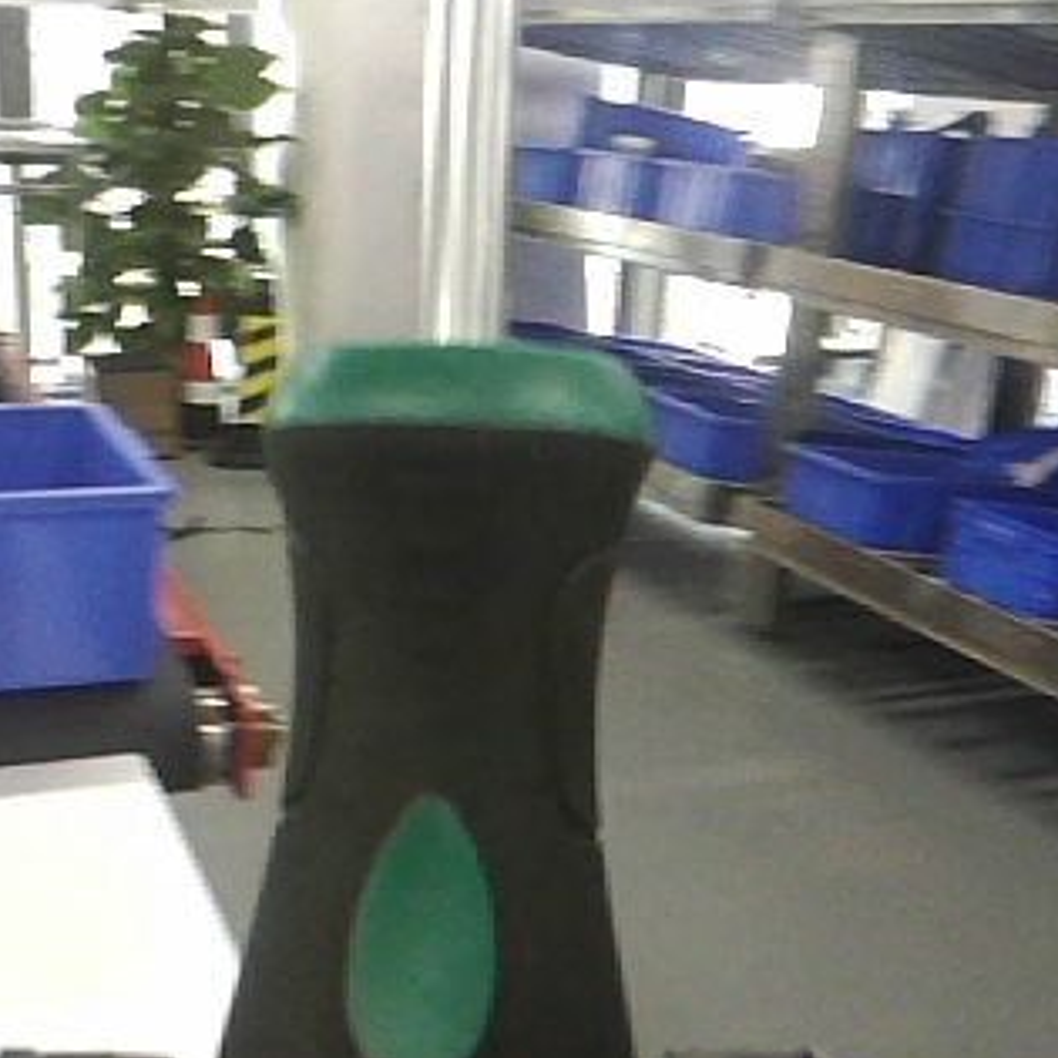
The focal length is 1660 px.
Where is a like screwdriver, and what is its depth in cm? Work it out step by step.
Pixel: (441, 720)
Edge pixels: (244, 965), (620, 966)
Size in pixels = sqrt((620 - 244)**2 + (966 - 965)**2) = 376 px
Actual size ~ 2.3 cm
Distance from the camera = focal length * actual size / size in pixels = 1660 * 2.3 / 376 = 10.2 cm
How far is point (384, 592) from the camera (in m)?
0.10
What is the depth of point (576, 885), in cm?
10.5
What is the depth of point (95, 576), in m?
1.35
